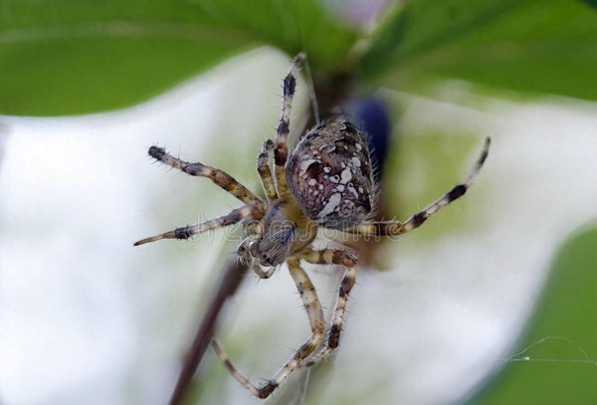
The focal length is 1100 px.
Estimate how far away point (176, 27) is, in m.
0.09
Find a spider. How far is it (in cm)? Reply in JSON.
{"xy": [301, 212], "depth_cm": 10.9}
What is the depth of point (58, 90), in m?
0.09
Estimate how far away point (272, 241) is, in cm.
10.9
